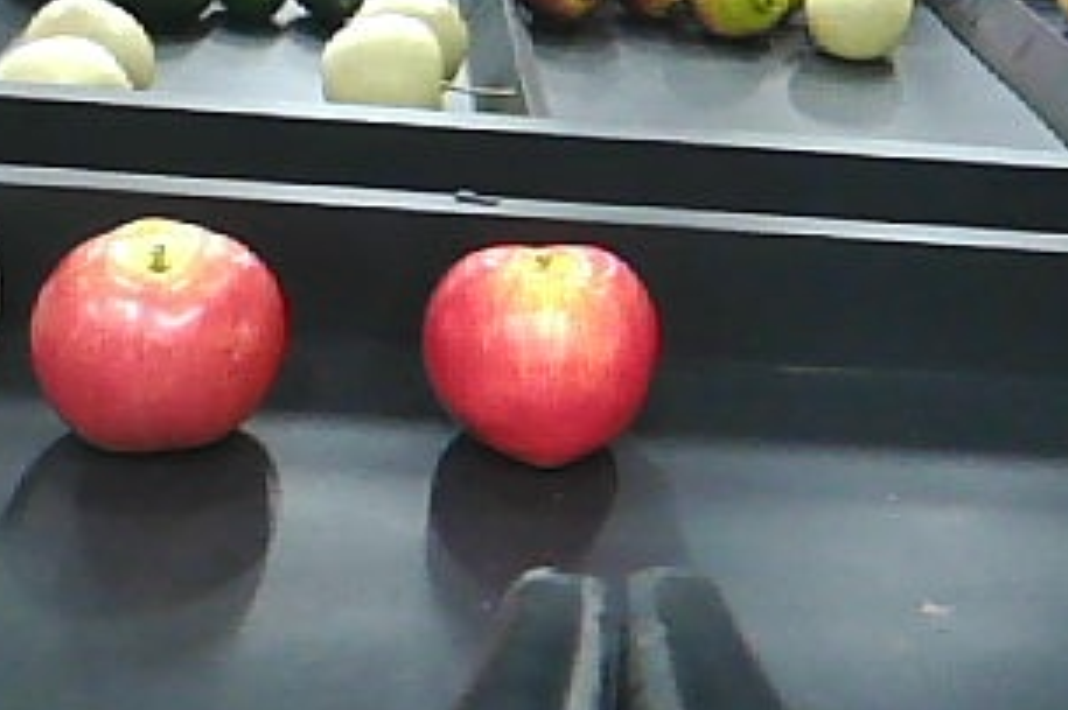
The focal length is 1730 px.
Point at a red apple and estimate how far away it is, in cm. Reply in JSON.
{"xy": [155, 327], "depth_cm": 67.8}
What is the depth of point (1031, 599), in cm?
67.5
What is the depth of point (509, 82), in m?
1.126
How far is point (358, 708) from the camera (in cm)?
57.6
